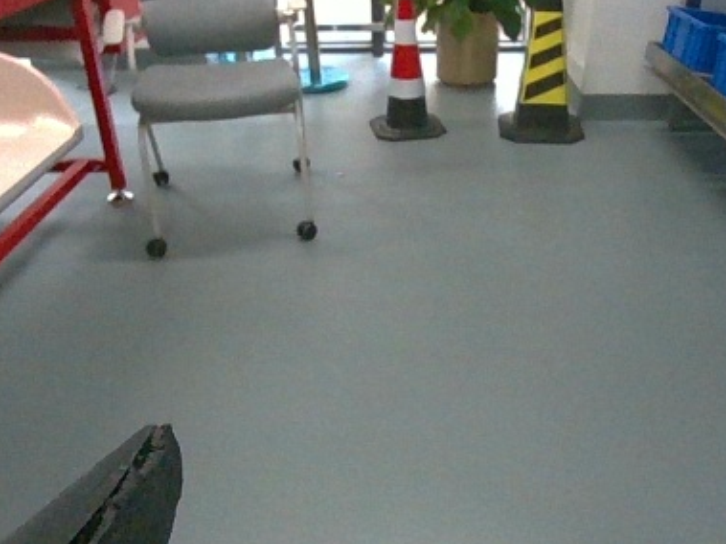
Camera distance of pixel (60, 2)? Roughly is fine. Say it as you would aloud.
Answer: eighty-nine inches
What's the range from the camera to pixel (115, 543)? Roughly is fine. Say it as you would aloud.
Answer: three inches
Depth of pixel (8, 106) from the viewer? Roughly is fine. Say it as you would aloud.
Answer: fourteen inches
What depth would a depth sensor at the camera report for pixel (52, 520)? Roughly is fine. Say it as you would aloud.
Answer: three inches
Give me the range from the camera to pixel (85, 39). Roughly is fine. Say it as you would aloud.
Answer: ninety-one inches
